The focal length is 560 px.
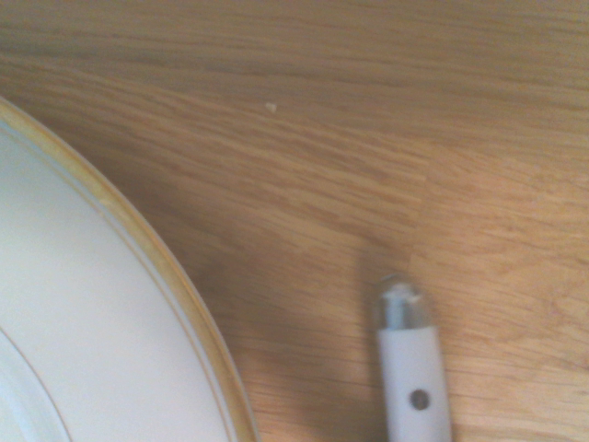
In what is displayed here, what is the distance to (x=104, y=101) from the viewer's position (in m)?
0.139

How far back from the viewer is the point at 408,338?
0.435 ft

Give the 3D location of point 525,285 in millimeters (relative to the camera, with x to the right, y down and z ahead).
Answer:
(57, 17, 139)

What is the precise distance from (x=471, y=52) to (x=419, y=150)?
0.087 feet

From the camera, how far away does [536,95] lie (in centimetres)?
13.7

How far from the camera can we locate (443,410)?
135 mm

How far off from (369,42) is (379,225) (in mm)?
45

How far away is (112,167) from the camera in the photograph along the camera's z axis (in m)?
0.140

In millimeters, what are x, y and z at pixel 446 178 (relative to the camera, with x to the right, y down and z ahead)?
(37, -9, 138)

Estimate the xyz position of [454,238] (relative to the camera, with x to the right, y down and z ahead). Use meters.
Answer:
(0.039, 0.006, 0.138)

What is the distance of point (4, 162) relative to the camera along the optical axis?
0.121 meters

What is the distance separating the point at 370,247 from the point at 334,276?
1.2 cm

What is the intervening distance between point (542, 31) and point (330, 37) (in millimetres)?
51

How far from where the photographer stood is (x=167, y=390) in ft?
0.398

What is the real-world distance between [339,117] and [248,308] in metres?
0.053

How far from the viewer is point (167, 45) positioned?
13.8cm

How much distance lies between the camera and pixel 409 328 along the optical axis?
0.133 metres

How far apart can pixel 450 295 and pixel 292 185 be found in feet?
0.157
